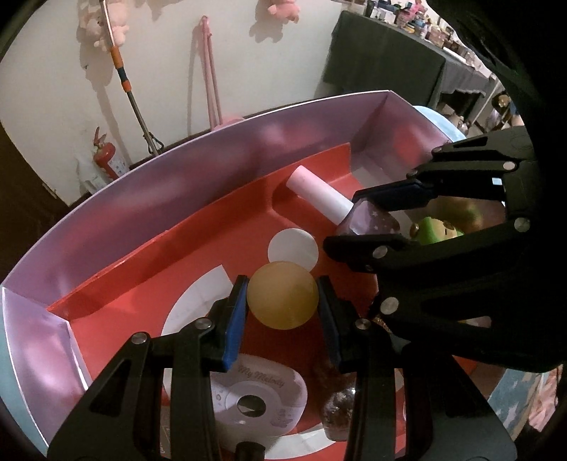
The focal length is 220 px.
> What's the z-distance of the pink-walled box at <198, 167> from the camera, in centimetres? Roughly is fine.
about 10 cm
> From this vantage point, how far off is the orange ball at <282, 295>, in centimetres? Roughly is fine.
about 11 cm
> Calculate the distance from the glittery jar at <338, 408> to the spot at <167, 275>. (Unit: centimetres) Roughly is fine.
about 13 cm
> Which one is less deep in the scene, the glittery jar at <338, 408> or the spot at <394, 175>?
the glittery jar at <338, 408>
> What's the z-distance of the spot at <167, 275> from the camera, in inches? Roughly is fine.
about 5 in
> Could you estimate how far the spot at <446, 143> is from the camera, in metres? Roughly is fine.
about 0.11 m
